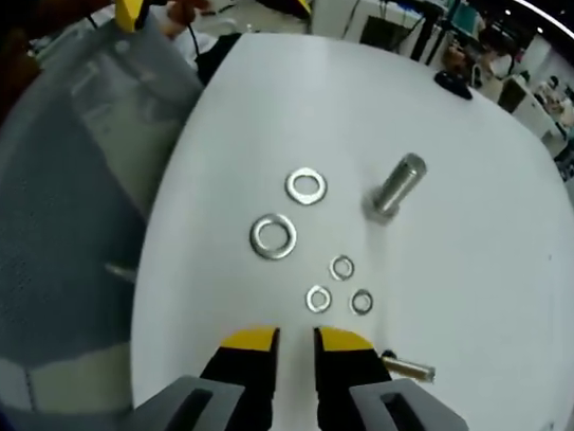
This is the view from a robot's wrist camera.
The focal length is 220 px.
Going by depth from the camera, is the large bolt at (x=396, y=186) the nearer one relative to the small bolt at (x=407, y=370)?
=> no
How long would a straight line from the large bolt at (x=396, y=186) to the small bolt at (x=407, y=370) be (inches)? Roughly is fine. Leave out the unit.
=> 5
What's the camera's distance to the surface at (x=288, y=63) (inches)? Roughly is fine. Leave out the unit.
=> 12
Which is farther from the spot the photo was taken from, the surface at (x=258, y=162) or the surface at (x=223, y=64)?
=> surface at (x=223, y=64)
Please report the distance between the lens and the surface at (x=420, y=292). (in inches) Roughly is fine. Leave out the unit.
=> 6
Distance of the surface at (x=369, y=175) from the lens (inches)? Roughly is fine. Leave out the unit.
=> 8
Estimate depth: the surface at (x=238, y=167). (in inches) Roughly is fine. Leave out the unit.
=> 8
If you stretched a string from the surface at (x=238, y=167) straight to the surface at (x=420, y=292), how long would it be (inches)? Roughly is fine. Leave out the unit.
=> 7
